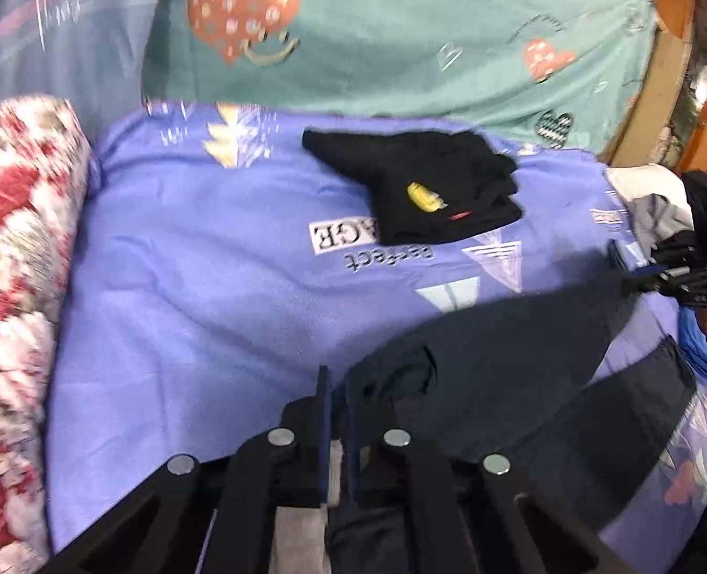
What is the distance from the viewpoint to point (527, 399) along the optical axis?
0.716 ft

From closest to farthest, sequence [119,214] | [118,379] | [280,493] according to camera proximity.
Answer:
[280,493]
[118,379]
[119,214]

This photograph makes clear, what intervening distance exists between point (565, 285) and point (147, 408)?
51.1 cm

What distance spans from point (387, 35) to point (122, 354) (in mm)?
526

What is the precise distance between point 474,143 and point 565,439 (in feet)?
1.355

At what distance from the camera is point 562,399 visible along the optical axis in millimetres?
232

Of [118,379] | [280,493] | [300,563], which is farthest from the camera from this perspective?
[118,379]

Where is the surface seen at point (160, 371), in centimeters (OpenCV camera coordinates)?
(-15.8, 6.9, 22.5)

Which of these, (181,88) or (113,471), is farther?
(181,88)

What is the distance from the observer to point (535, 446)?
218 mm

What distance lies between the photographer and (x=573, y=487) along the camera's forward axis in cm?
19.9

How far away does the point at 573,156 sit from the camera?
0.617m

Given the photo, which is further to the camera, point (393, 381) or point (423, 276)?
point (423, 276)

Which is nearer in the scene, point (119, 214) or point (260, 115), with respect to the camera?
point (119, 214)

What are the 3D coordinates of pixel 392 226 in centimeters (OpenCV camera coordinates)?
(3.8, -5.9, 31.3)

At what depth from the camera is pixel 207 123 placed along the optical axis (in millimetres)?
366

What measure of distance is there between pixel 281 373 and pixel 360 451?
0.607 ft

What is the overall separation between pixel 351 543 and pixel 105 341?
0.263 meters

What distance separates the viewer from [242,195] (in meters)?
0.336

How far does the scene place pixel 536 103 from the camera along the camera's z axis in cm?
53.7

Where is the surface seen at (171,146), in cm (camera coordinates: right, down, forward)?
(-23.2, -18.4, 33.9)

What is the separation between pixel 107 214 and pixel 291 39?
1.107 ft

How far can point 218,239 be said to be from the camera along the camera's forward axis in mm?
304
